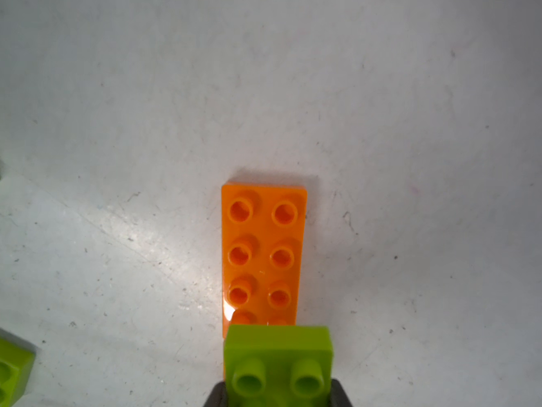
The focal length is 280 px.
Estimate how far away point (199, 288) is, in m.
0.125
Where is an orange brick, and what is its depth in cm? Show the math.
Pixel: (263, 214)
Edge pixels: (222, 260), (301, 260)
Size in pixels = 301 − 222 = 79 px
Physical size ≈ 3.1 cm
Depth = focal length × physical size ÷ size in pixels = 280 × 3.1 ÷ 79 = 11.0 cm
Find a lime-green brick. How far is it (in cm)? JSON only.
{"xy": [276, 359], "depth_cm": 7.9}
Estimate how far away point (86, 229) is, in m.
0.118
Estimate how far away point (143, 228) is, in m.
0.117
